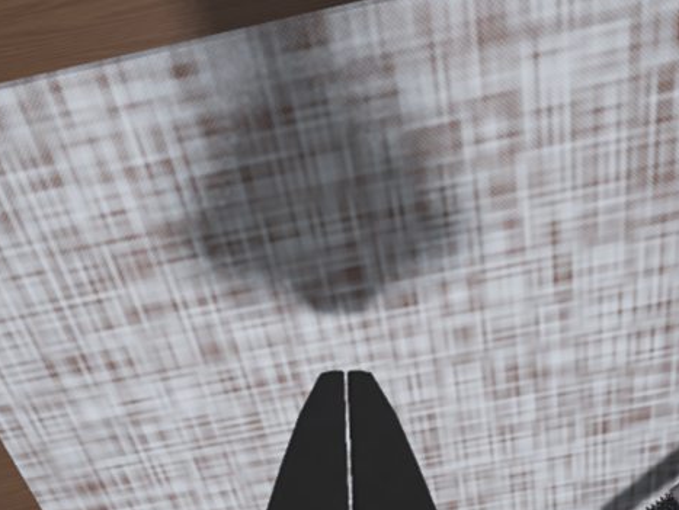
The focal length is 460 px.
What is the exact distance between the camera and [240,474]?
0.196m

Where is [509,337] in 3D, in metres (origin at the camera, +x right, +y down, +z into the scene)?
(0.067, 0.033, 0.179)

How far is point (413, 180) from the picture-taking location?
0.515 feet

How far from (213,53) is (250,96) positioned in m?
0.017

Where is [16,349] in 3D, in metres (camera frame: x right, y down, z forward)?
(-0.123, 0.036, 0.171)

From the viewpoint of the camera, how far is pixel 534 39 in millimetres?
144

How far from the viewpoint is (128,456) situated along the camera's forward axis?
7.49 inches

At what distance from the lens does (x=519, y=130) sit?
6.03 inches

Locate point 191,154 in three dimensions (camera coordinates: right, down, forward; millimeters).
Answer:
(-49, -33, 151)

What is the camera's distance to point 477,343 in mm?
179

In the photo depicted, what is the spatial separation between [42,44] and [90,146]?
0.777 metres

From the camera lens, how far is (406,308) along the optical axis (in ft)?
0.567

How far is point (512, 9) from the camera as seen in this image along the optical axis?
14.1cm

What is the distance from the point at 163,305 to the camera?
0.552ft
